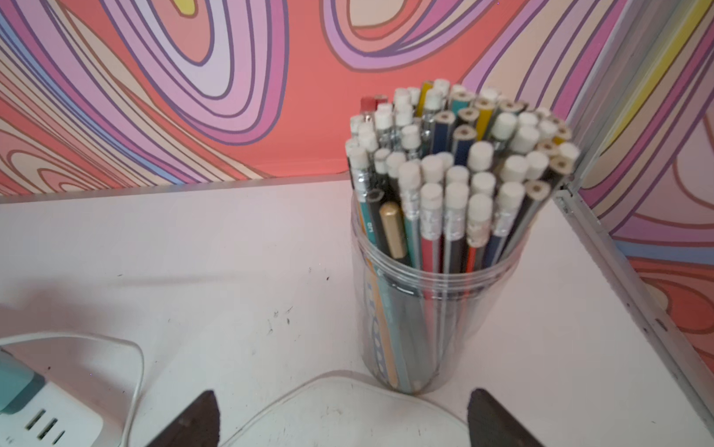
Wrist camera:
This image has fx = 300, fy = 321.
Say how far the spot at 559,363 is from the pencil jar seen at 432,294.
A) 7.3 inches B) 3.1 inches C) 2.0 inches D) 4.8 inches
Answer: A) 7.3 inches
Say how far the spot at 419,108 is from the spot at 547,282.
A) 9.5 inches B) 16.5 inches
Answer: A) 9.5 inches
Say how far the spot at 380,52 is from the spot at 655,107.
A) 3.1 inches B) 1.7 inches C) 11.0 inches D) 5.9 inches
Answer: C) 11.0 inches
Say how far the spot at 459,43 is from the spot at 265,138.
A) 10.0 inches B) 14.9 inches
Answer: A) 10.0 inches
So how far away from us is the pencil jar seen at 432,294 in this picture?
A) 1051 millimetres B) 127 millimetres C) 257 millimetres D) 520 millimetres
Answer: B) 127 millimetres
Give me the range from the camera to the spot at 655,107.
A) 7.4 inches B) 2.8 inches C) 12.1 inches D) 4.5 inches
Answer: C) 12.1 inches
